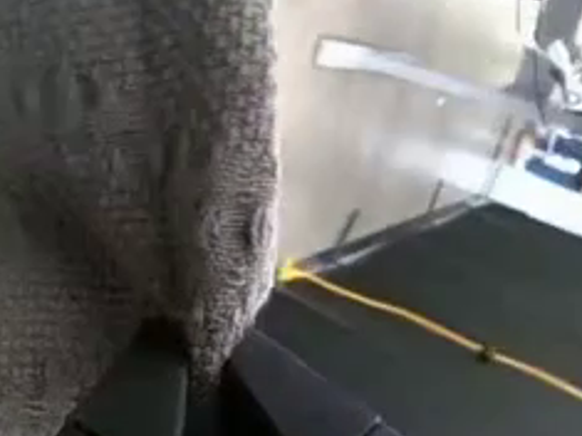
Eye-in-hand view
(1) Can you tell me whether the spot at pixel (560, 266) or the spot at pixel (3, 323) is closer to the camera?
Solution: spot at pixel (3, 323)
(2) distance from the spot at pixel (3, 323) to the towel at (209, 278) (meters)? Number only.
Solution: 0.03
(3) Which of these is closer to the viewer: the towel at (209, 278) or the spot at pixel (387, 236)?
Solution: towel at (209, 278)
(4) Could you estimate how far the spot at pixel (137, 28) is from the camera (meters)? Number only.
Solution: 0.10
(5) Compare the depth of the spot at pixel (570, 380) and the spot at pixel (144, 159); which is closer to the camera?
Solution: spot at pixel (144, 159)
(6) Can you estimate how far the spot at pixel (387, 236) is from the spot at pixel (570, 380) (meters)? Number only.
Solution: 1.01
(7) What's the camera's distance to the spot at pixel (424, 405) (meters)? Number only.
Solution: 2.42
